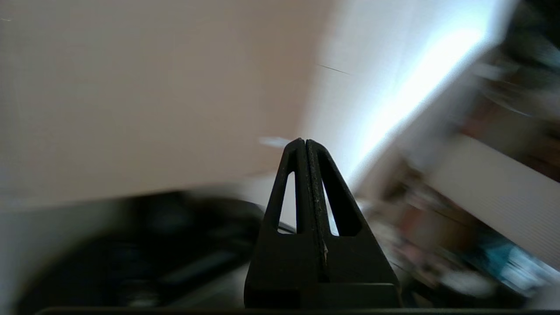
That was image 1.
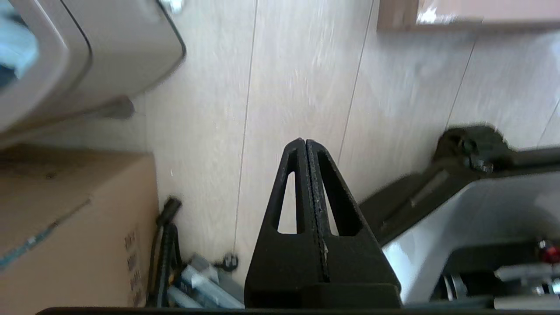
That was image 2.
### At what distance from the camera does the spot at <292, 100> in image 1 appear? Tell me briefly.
Close to 605 millimetres.

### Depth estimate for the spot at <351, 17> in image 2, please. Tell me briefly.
Depth: 502 millimetres.

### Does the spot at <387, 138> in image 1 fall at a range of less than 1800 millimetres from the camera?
yes

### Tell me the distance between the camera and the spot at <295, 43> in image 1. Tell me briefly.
The spot at <295, 43> in image 1 sits about 533 millimetres away.

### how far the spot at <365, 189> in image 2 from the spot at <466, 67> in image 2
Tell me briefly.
roughly 300 millimetres

